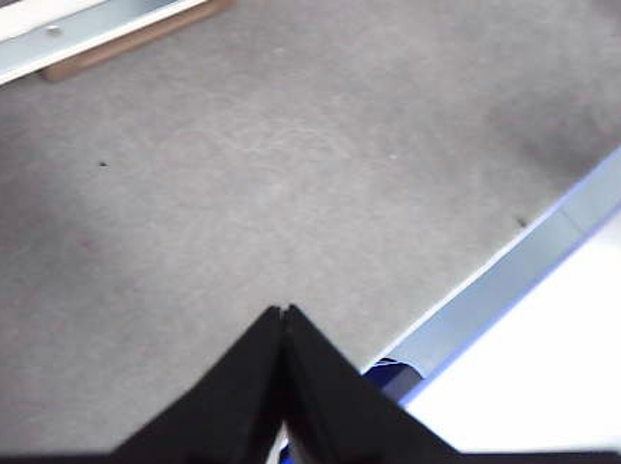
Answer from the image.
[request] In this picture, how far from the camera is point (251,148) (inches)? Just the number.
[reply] 16
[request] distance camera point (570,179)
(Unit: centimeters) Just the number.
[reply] 47
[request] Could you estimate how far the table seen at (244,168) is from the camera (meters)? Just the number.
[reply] 0.40
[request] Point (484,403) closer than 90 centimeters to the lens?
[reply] Yes.
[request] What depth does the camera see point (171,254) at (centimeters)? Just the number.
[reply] 37
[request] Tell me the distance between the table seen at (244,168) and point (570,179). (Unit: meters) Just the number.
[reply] 0.24
